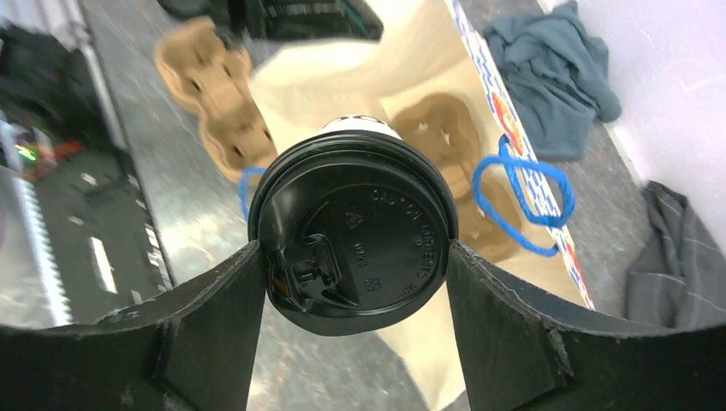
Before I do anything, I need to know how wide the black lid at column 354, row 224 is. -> 7.3 cm
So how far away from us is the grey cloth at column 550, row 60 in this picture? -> 54.7 cm
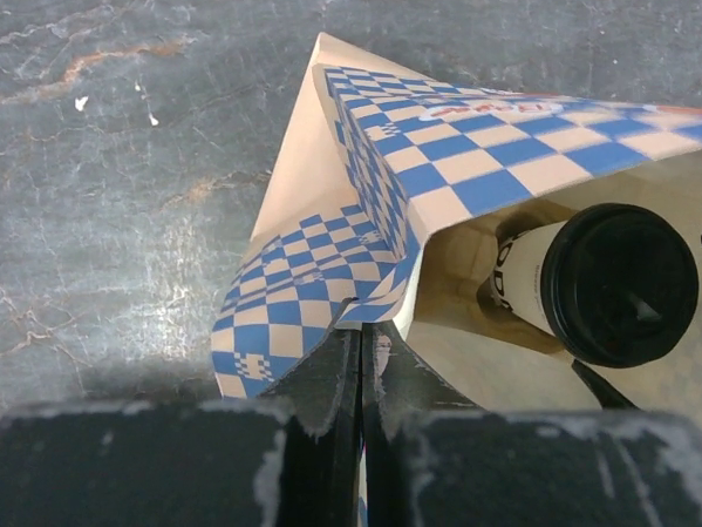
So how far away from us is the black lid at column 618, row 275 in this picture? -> 26.5 cm
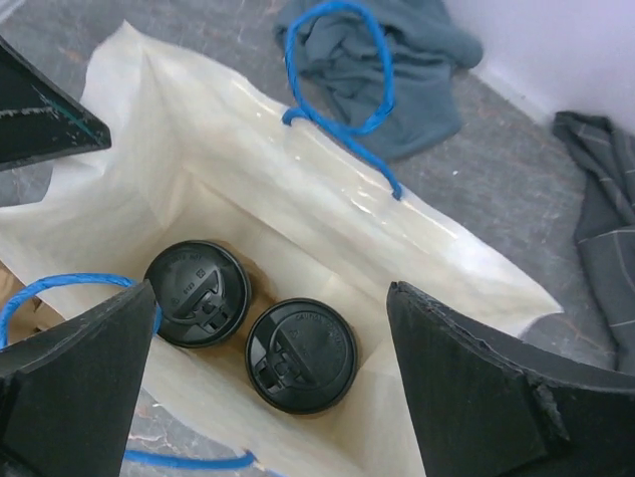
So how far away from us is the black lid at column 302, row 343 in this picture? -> 33.6 cm
